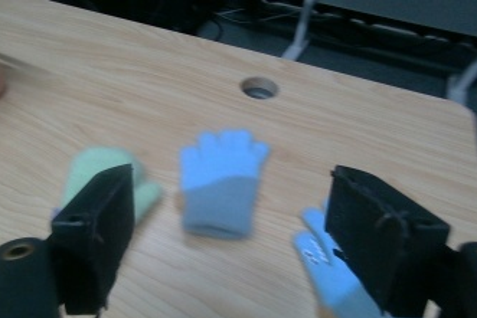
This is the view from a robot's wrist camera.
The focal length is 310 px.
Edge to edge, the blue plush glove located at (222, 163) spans 7.2cm.
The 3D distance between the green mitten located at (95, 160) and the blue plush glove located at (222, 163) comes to 11.8cm.
